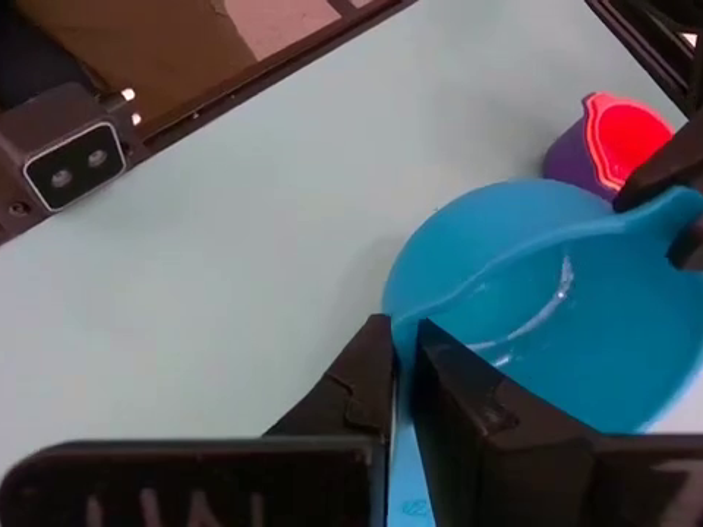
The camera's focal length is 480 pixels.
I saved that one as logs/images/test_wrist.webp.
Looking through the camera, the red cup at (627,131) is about 31.7 cm away.
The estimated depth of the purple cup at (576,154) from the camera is 30.9 cm.
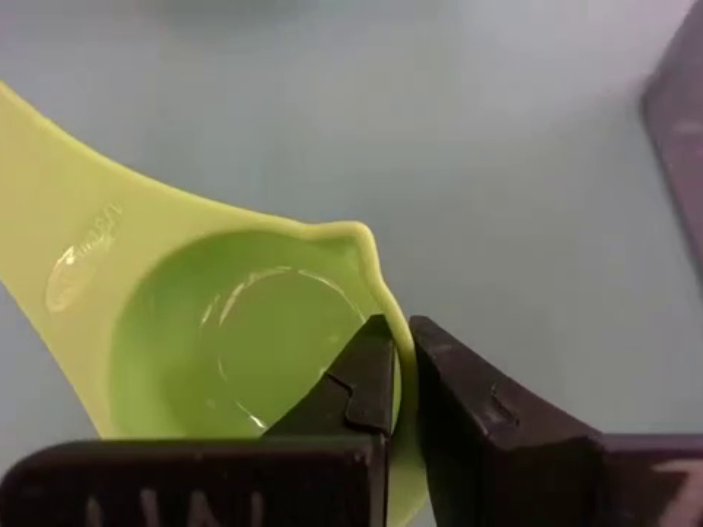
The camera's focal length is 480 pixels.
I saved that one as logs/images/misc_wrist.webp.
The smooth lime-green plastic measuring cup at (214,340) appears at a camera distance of 12.4 cm.
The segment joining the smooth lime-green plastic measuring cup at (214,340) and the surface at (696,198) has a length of 18.2 cm.
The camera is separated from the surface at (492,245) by 17.6 cm.
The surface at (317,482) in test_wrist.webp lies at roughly 3.4 cm from the camera.
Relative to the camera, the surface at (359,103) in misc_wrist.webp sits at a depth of 19.8 cm.
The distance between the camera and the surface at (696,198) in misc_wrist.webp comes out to 17.8 cm.
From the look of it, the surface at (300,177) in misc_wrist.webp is 18.7 cm from the camera.
